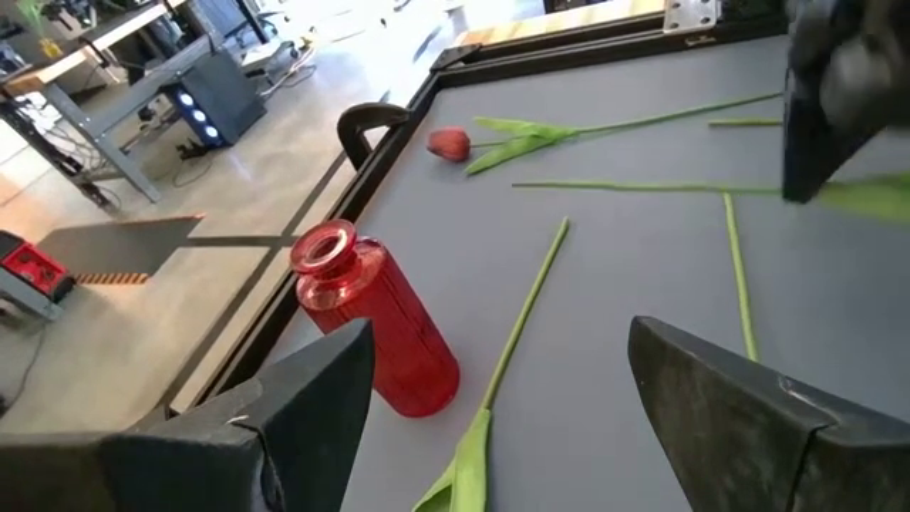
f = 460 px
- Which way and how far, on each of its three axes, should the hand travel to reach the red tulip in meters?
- 0.02 m left, 0.01 m up, 0.38 m forward
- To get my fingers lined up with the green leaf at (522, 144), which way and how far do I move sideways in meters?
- 0.05 m right
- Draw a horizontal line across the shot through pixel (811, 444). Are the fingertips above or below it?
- above
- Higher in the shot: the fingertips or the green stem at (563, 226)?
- the green stem at (563, 226)
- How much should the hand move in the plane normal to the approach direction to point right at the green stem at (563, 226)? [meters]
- 0.07 m right, 0.04 m down
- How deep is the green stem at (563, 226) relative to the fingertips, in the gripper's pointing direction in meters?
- 0.25 m
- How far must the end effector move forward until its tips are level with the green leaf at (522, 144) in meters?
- 0.37 m
